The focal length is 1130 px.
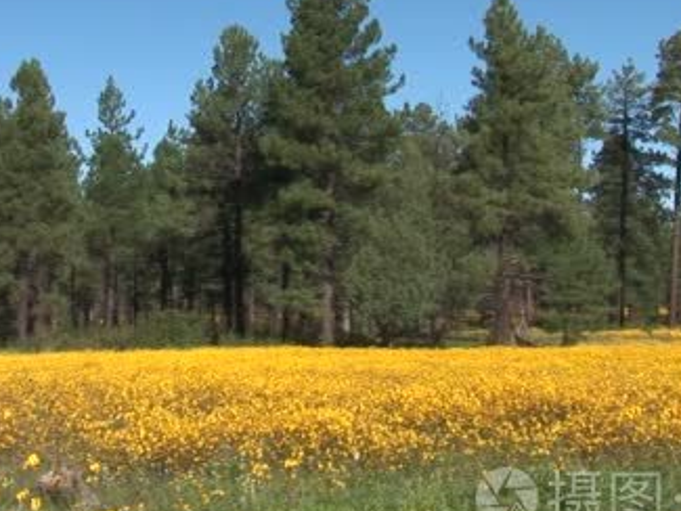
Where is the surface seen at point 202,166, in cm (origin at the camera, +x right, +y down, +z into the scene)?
(-626, -403, 5091)

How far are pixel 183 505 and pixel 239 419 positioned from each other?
13.3 ft

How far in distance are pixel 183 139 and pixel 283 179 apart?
13.9 m

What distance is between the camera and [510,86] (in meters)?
40.4

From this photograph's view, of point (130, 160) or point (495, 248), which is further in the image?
point (130, 160)

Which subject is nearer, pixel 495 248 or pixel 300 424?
pixel 300 424

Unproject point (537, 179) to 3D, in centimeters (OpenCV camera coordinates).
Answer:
(699, -272, 4036)

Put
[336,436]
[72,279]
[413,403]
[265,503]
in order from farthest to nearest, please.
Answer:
[72,279] → [413,403] → [336,436] → [265,503]

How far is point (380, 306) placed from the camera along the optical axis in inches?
1582

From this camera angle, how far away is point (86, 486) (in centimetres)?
892

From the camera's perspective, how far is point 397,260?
39860mm

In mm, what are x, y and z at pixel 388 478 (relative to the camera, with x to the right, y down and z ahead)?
(390, 1815, 9272)

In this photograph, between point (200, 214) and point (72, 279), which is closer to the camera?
point (200, 214)

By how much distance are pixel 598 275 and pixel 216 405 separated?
29.7m

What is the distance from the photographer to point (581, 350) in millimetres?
27108

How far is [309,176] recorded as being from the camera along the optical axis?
134 feet

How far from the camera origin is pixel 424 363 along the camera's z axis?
2216 cm

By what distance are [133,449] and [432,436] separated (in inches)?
116

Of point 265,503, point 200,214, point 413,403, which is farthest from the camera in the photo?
point 200,214

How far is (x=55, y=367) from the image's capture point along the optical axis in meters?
22.2

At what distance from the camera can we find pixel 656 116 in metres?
60.0

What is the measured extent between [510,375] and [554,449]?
676cm

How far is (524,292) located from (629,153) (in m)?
13.2
